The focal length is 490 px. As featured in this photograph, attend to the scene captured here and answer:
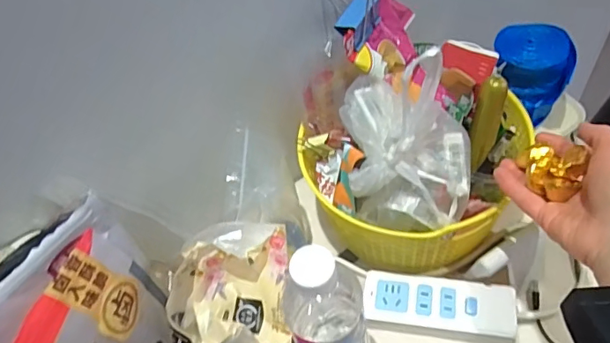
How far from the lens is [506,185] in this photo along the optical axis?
0.39m

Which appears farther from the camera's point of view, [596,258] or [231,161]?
[231,161]

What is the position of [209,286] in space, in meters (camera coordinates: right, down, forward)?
(-0.088, 0.106, 0.464)

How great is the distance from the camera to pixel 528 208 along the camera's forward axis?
1.250 ft

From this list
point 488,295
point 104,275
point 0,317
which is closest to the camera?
point 0,317

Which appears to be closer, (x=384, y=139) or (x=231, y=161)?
(x=384, y=139)

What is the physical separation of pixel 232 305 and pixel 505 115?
35.5 centimetres

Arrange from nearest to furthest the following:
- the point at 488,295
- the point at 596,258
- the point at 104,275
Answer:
the point at 596,258, the point at 104,275, the point at 488,295

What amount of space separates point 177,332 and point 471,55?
15.86 inches

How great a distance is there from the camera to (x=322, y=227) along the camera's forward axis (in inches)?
24.39

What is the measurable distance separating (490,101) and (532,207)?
0.14 m

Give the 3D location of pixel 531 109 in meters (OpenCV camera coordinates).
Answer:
(0.265, -0.072, 0.558)

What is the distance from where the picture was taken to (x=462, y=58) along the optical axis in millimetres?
525

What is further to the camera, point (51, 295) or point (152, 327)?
point (152, 327)

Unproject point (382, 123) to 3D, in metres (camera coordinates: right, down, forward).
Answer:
(0.070, -0.044, 0.444)

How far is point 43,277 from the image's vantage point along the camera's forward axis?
0.36 m

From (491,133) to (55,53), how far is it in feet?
1.55

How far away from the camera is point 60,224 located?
1.196ft

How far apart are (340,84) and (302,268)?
283 millimetres

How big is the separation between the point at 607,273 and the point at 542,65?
29.4 cm

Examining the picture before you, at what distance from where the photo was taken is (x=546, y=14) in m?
0.96

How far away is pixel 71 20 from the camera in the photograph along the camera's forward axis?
1.804 feet

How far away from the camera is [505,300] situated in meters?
0.50
